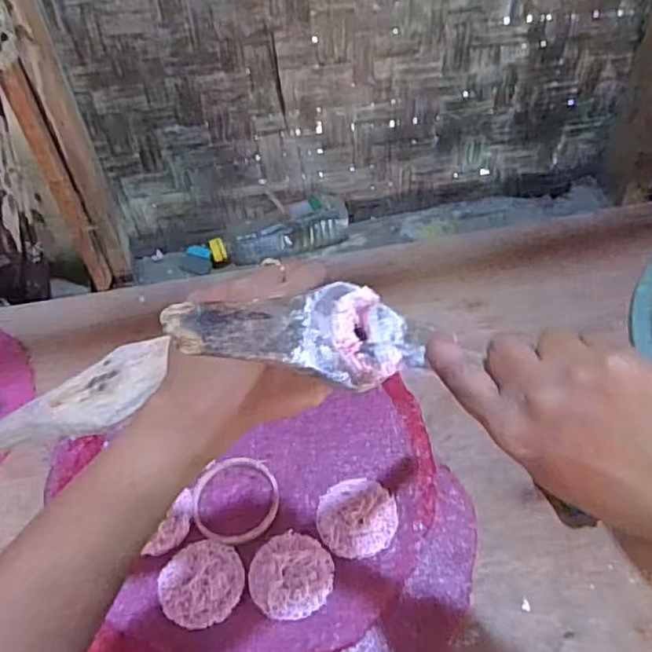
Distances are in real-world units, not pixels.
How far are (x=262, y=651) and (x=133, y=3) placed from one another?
2.454 feet

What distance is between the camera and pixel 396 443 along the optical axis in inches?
26.00

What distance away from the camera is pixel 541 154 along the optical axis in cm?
106.2

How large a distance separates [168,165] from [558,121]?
2.057 feet

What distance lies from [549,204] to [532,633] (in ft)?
2.497

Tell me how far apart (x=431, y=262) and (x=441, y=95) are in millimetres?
266

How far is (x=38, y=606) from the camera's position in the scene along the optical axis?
322mm

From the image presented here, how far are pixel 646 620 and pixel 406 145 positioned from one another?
2.384 ft

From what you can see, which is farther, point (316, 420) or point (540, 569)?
point (316, 420)

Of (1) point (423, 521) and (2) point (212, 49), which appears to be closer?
(1) point (423, 521)

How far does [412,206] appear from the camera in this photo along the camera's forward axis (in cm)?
109.0

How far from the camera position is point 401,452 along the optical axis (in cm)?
65.2

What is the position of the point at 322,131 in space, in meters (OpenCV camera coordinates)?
(-0.005, -0.298, 0.961)

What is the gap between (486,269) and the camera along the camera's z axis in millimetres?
875

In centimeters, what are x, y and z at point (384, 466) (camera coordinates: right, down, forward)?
(6.0, 14.4, 64.4)

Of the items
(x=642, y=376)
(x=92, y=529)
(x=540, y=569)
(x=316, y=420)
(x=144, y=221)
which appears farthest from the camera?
(x=144, y=221)

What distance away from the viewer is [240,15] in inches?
32.17

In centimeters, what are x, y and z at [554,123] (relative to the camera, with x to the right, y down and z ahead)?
(37.3, -32.9, 102.1)

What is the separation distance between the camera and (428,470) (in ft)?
2.122

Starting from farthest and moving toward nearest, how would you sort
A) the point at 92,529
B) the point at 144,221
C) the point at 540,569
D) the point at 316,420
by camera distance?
1. the point at 144,221
2. the point at 316,420
3. the point at 540,569
4. the point at 92,529

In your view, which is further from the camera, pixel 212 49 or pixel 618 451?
pixel 212 49

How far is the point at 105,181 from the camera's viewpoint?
36.48 inches

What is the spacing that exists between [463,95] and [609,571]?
0.690 metres
